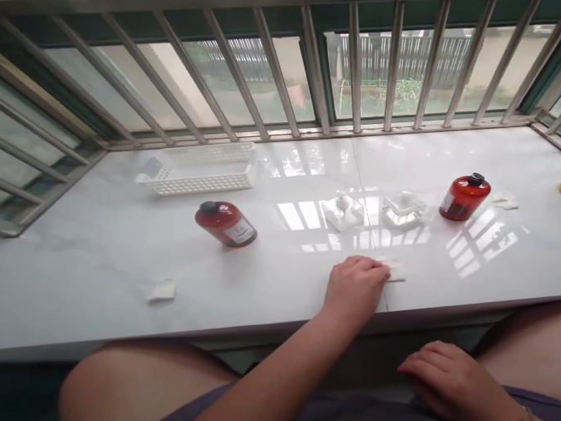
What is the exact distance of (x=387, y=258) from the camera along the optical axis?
452mm

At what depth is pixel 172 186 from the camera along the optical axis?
2.348ft

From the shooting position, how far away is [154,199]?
2.551 ft

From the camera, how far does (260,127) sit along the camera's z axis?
0.807 meters

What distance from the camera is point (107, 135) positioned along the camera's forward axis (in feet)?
3.125

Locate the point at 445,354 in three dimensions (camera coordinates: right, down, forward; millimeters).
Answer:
(229, 272, 316)

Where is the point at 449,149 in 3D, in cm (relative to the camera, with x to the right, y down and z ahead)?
(55.7, -27.2, 71.4)

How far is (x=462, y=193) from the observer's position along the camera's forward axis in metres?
0.407

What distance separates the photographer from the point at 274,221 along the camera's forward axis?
1.884 meters

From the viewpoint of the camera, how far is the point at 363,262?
412 mm

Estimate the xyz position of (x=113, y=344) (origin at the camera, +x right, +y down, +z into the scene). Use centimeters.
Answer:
(-28.3, 31.7, 57.9)

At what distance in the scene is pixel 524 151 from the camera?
0.600m
